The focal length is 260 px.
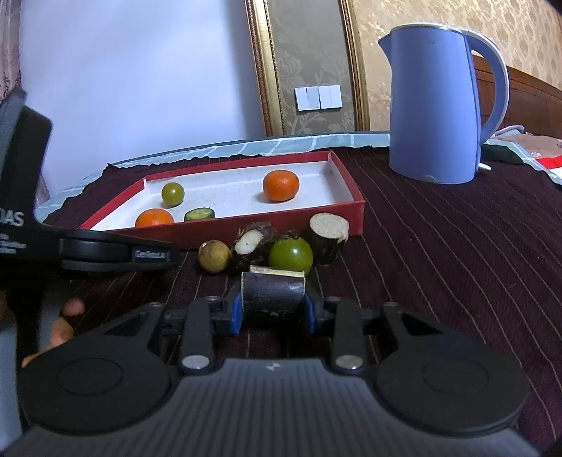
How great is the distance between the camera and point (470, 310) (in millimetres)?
124

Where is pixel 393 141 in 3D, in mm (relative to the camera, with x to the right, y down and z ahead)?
(184, -124, 358)

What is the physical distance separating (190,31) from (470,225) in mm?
1116

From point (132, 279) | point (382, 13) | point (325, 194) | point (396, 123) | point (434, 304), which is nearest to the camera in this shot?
point (434, 304)

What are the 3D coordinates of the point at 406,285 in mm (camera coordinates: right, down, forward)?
(93, 43, 162)

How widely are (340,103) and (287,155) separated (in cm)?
65.8

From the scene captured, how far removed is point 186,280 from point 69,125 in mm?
1305

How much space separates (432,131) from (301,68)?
0.708m

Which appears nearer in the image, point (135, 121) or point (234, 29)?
point (234, 29)

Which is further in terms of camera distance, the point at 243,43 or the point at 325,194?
the point at 243,43

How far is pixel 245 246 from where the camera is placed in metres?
0.187

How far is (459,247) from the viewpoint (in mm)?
181

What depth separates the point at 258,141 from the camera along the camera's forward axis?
651mm

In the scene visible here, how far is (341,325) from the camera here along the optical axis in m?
0.076

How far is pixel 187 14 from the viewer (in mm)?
775

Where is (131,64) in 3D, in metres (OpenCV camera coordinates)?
(-0.608, -0.679, 0.856)

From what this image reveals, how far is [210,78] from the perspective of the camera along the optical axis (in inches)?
35.91

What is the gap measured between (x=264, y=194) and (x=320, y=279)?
0.574ft

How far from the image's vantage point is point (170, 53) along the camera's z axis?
853mm

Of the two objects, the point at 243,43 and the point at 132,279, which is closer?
the point at 132,279

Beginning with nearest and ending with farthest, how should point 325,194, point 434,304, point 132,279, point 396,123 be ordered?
point 434,304, point 132,279, point 325,194, point 396,123

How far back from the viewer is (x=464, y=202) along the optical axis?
24.7cm

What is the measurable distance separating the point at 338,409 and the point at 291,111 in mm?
967
